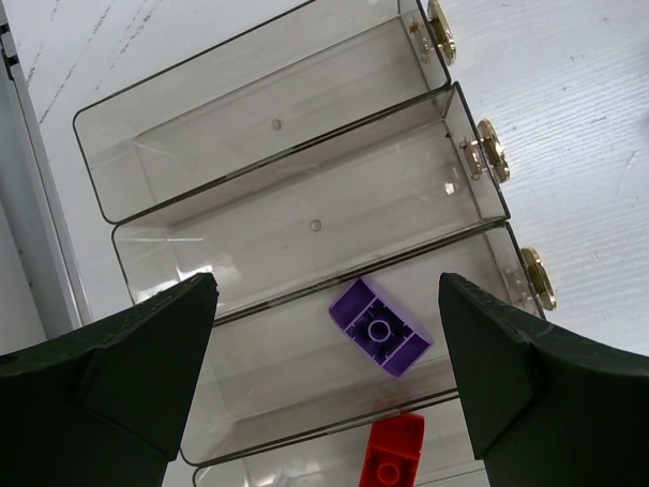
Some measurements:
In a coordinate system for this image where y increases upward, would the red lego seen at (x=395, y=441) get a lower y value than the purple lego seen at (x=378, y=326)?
yes
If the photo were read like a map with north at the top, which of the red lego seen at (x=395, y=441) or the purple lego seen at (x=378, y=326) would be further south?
the red lego
